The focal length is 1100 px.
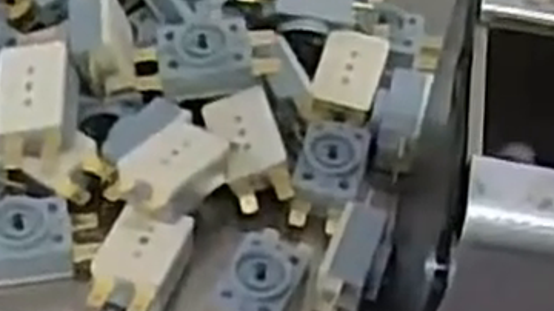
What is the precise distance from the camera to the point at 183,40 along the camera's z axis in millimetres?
441

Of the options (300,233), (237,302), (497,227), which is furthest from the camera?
(300,233)

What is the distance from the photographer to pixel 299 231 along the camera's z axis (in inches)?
17.31

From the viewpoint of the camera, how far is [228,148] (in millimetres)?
424

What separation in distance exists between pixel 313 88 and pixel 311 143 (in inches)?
1.21

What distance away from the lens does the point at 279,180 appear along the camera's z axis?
437 millimetres

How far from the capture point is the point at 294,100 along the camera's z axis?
1.499 ft

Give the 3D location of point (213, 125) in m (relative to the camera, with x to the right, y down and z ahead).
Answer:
(-0.026, -0.012, 0.448)

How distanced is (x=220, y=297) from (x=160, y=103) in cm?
9.3

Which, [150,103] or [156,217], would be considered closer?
[156,217]

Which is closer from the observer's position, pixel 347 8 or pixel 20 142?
pixel 20 142

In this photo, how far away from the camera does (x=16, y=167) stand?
0.416 metres

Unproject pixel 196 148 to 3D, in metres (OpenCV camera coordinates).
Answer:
(-0.031, -0.003, 0.419)

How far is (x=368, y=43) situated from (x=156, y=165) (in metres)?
0.121

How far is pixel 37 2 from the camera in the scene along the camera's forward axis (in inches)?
18.10

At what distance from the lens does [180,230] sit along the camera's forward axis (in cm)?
41.0

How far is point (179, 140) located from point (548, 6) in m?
0.160

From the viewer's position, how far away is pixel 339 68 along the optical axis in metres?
0.473

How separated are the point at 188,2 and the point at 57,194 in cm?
9.9

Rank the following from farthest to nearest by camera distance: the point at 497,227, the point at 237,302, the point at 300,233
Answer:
1. the point at 300,233
2. the point at 237,302
3. the point at 497,227

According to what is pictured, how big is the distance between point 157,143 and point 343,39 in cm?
10.7

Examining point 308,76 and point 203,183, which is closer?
point 203,183

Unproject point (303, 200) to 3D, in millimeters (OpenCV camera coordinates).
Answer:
(11, 18, 439)
